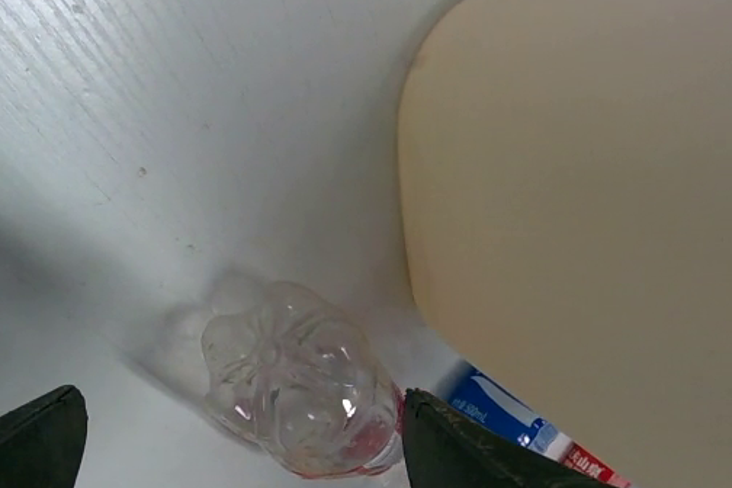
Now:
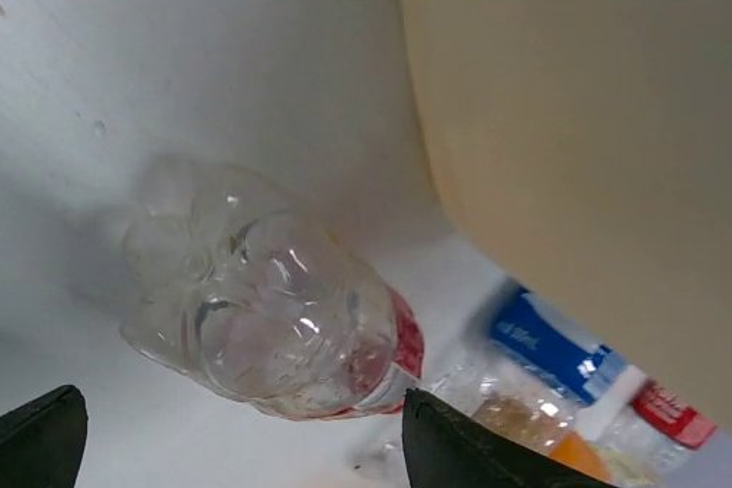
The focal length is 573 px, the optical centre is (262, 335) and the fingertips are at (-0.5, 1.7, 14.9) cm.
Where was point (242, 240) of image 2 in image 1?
[306, 339]
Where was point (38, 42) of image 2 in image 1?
[162, 192]
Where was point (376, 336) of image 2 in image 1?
[385, 410]
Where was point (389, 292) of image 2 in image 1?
[389, 376]
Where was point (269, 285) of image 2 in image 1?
[325, 372]
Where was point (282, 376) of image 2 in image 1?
[328, 441]
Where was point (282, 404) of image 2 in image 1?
[313, 463]
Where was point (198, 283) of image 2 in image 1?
[270, 370]
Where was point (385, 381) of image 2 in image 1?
[389, 445]
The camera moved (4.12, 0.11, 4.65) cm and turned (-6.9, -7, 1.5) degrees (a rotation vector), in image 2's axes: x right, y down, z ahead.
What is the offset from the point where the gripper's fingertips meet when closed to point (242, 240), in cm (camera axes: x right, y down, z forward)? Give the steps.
Same point in image 1: (306, 339)
Lens distortion: small
Corrected for the turn = (306, 339) rotated by (6.9, 7, -1.5) degrees = (377, 267)
Disparity in x = 377 - 242 = 135 px
Pixels from centre = 377 - 262 = 115 px
Depth = (focal length * move right - pixels from centre * move ahead) / disparity = (573 * 4.12 - 115 * 4.65) / 135 = (2360.76 - 534.75) / 135 = 1826.01 / 135 = 13.5 cm
Right of the camera = (x - centre x) * depth / focal length = (242 - 262) * 13.5 / 573 = -0.5 cm
Down from the camera = (y - centre y) * depth / focal length = (240 - 335) * 13.5 / 573 = -2.2 cm
Offset = (right, down, depth) - fingertips = (-0.5, -2.2, 13.5) - (-0.5, 1.7, 14.9) = (0.0, -3.9, -1.4) cm
Between the fingers? no
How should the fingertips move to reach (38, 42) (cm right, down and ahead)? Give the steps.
Same point in image 1: (162, 192)
Lens distortion: small
Corrected for the turn = (162, 192) rotated by (6.9, 7, -1.5) degrees = (226, 121)
Disparity in x = 226 - 38 = 188 px
Pixels from centre = 226 - 262 = -36 px
Depth = (focal length * move right - pixels from centre * move ahead) / disparity = (573 * 4.12 - (-36) * 4.65) / 188 = (2360.76 - (-167.4)) / 188 = 2528.16 / 188 = 13.4 cm
Right of the camera = (x - centre x) * depth / focal length = (38 - 262) * 13.4 / 573 = -5.2 cm
Down from the camera = (y - centre y) * depth / focal length = (42 - 335) * 13.4 / 573 = -6.9 cm
Offset = (right, down, depth) - fingertips = (-5.2, -6.9, 13.4) - (-0.5, 1.7, 14.9) = (-4.7, -8.6, -1.5) cm
Between the fingers? no
